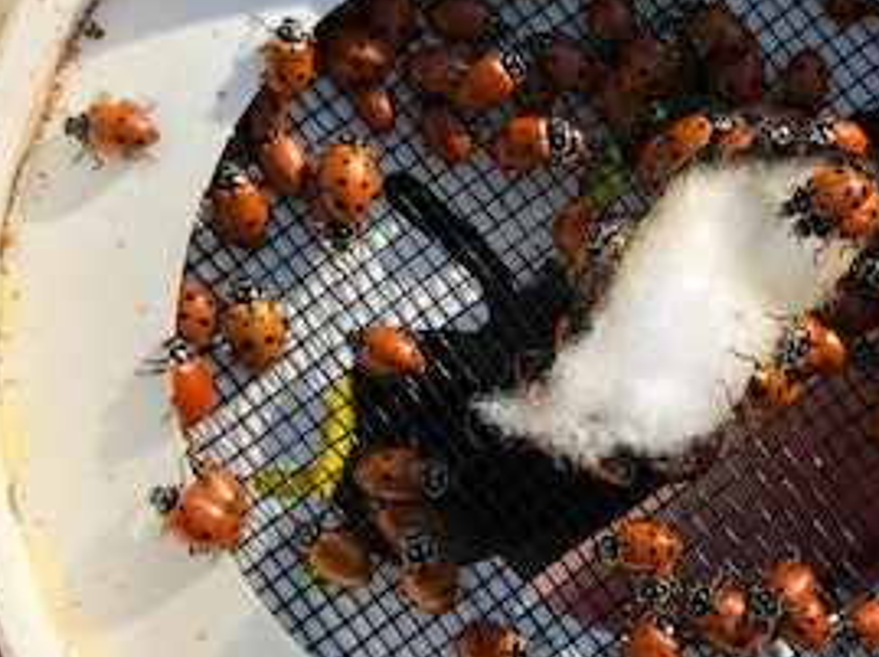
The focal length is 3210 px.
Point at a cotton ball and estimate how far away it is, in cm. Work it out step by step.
Pixel: (681, 318)
Edge pixels: (550, 452), (815, 158)
Size in pixels = √((815 − 550)² + (452 − 158)²) = 396 px
Actual size ≈ 3.0 cm
Distance from the camera = focal length × actual size / size in pixels = 3210 × 3.0 / 396 = 24.3 cm
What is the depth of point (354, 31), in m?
0.243
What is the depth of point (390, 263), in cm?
24.2
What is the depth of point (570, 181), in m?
0.244
